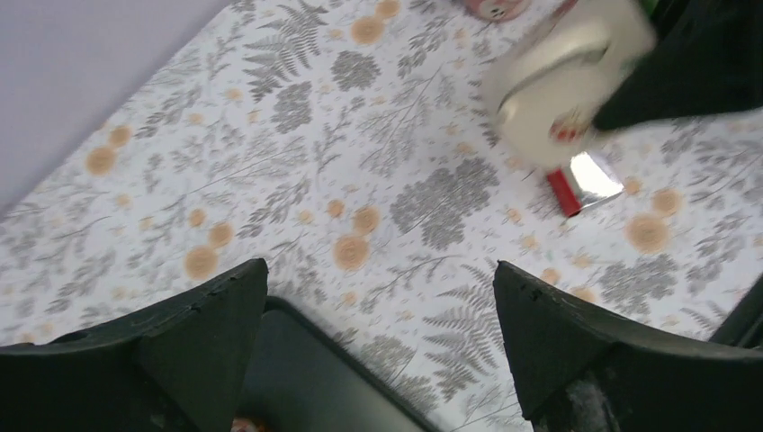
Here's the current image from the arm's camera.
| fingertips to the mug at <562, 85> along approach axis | 13.8 centimetres |
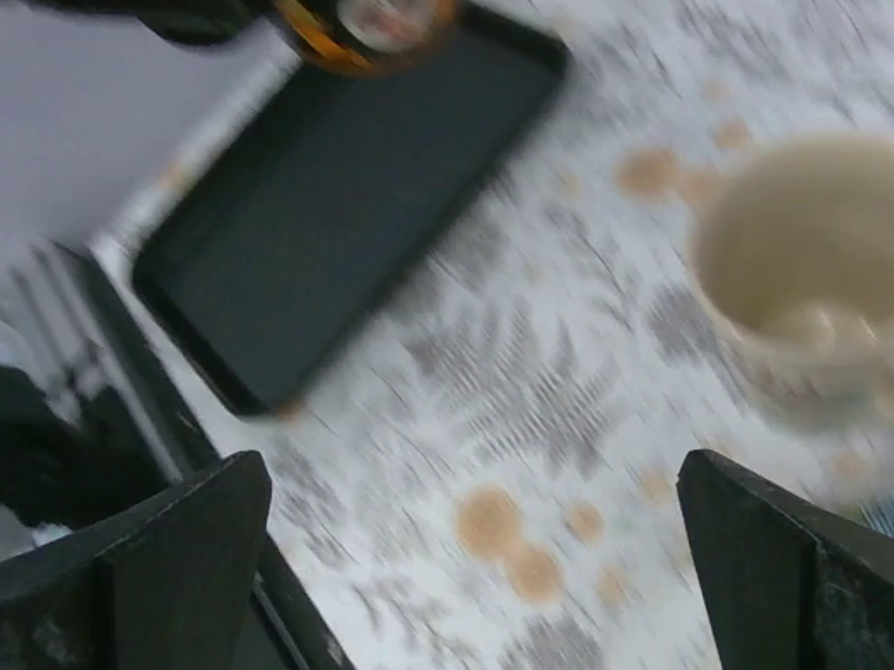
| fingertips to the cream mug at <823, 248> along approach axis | 17.1 centimetres |
